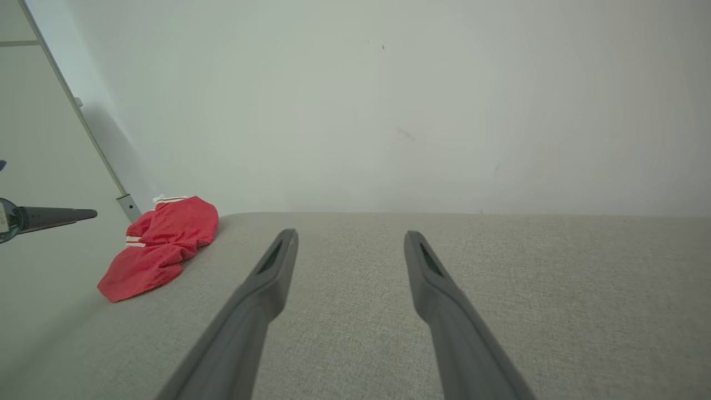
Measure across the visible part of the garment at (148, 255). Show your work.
Real span ≈ 20.5 cm
Edges: (106, 298), (204, 200)
Apparent span = √((204 - 106)² + (298 - 200)²) = 139 px
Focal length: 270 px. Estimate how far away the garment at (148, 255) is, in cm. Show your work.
Distance from the camera = focal length · real span / apparent span = 270 · 20.5 / 139 = 39.8 cm
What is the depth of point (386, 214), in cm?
40.2
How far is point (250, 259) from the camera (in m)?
0.350
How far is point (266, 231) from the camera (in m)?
0.424
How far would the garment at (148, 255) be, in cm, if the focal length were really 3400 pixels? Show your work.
Distance from the camera = focal length · real span / apparent span = 3400 · 20.5 / 139 = 501.4 cm
